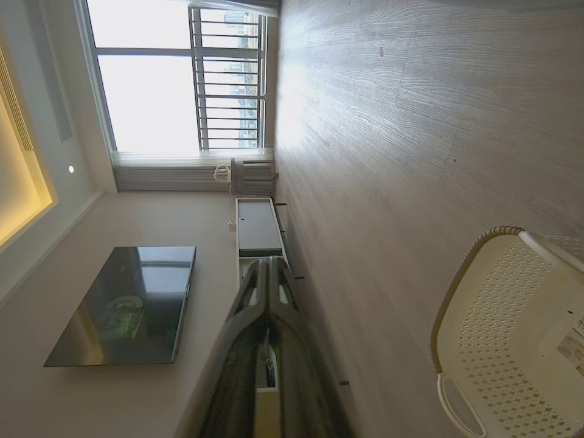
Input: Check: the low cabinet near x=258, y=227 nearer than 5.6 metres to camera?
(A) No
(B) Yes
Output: (B) Yes
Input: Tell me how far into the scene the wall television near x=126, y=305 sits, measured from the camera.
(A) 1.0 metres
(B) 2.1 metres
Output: (B) 2.1 metres
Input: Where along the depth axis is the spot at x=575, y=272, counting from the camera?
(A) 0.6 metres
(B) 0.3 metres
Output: (B) 0.3 metres
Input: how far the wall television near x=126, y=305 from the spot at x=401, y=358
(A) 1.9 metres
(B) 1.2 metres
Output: (A) 1.9 metres
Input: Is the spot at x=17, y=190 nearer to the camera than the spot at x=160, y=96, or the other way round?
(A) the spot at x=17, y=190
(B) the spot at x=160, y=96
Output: (A) the spot at x=17, y=190
